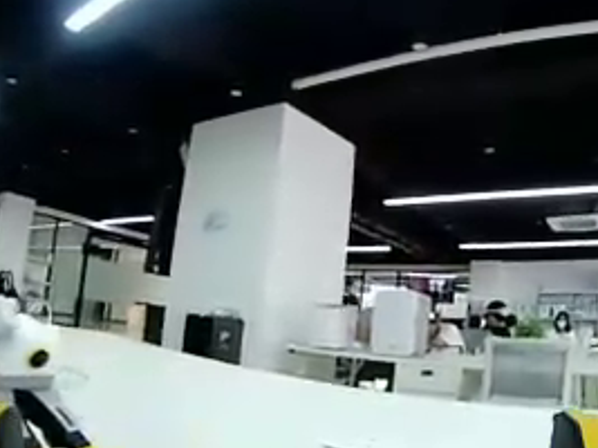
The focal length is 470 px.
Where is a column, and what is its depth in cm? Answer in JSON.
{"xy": [263, 225], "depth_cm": 347.3}
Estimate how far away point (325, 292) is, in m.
3.836
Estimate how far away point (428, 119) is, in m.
3.955
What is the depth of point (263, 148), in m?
3.685
